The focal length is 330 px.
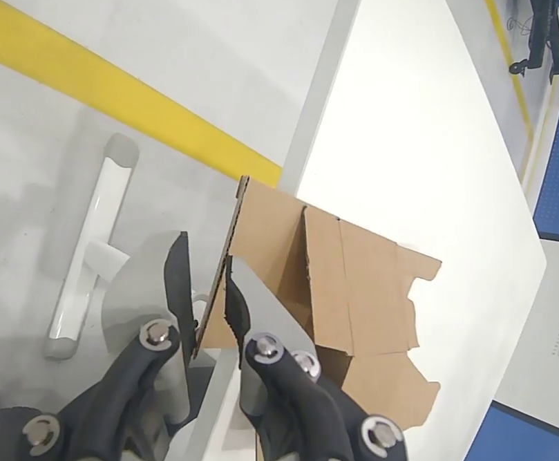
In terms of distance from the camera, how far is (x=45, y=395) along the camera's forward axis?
615mm

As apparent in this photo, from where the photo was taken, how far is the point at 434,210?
1.027ft

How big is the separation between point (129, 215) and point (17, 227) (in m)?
0.230

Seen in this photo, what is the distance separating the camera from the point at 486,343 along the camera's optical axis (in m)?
0.625

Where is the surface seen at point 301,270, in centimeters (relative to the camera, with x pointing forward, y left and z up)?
(17.7, -1.1, -2.1)

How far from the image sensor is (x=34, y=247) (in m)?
0.576

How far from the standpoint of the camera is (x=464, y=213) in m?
0.371

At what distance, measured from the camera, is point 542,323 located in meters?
2.896

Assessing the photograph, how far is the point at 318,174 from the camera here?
18.8cm

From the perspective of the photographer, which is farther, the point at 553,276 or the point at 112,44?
the point at 553,276

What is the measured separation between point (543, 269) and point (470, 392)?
414mm

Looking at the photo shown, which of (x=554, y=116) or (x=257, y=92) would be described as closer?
(x=257, y=92)

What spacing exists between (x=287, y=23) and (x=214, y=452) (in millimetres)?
1078

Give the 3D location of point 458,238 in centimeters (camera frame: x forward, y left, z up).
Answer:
(37.6, -18.2, -0.9)

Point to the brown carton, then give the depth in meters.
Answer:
[356,308], 0.192 meters

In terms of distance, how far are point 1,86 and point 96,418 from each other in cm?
70.1

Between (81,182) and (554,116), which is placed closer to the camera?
(81,182)

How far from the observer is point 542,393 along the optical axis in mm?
2727
